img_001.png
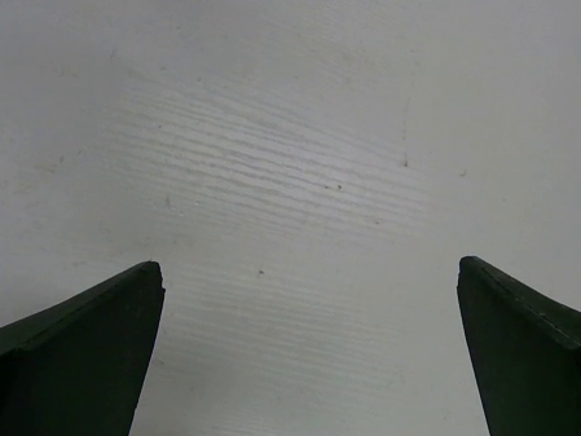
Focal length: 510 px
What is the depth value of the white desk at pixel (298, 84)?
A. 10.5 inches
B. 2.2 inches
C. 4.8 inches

A

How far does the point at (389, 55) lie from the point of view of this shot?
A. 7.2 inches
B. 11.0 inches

B

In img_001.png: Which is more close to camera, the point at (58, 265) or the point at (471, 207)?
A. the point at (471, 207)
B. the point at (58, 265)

B

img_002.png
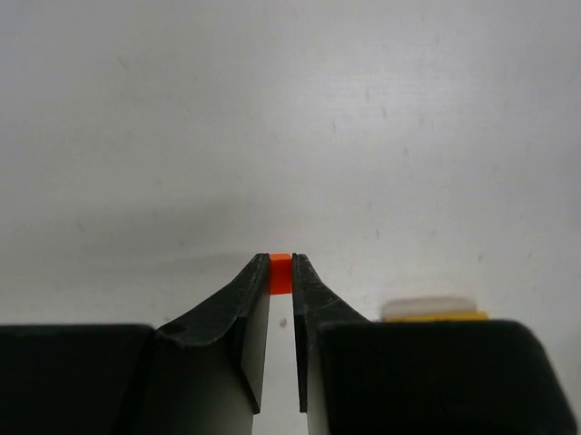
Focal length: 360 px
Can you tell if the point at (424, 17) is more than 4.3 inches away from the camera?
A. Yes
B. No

A

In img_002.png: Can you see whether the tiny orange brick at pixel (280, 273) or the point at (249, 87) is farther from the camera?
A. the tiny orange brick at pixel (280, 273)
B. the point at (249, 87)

B

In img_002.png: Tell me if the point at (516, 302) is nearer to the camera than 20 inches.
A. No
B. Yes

B

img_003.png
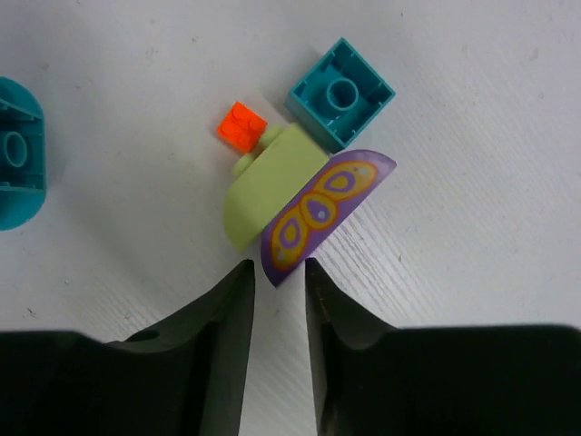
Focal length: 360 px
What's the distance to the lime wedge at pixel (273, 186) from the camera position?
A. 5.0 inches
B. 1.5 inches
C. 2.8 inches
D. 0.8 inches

A

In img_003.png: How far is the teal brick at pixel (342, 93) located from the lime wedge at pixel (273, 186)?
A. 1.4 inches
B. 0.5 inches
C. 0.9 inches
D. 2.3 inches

D

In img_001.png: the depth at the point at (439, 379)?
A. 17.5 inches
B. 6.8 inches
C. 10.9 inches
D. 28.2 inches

C

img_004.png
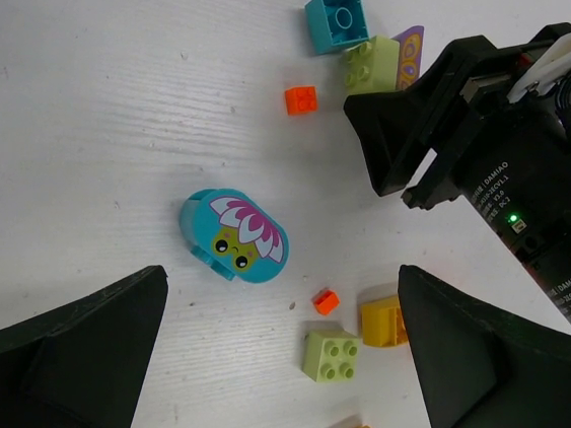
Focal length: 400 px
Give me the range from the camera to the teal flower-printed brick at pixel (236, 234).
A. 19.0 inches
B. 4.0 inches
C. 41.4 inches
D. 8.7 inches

D

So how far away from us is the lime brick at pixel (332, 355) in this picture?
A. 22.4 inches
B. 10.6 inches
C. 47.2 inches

B

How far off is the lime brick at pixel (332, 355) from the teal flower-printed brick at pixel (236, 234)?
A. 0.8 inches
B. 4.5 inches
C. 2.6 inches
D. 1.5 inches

B

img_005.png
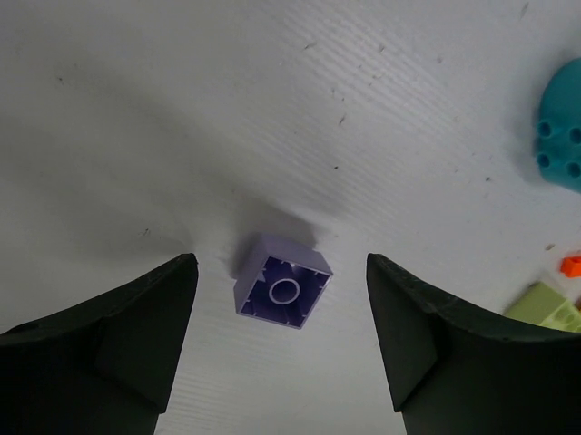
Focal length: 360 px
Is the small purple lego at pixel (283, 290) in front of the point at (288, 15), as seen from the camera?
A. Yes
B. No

B

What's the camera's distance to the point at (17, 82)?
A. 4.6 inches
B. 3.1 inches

A

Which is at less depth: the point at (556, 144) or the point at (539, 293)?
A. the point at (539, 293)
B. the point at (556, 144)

B

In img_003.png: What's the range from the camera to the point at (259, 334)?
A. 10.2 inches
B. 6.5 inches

B

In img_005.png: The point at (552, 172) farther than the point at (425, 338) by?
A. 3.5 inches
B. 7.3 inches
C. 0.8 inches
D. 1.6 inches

A

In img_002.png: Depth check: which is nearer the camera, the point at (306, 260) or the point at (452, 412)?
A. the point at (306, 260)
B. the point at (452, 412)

B

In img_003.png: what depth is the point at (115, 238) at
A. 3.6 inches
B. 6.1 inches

B

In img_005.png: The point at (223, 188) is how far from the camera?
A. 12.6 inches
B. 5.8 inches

B

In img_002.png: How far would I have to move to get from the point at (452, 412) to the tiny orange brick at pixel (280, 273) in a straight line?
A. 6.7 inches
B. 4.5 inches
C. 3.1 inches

B

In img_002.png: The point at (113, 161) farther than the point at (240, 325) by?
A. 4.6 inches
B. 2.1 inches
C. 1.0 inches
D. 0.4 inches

A

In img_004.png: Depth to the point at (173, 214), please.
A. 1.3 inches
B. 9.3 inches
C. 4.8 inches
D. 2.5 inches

B

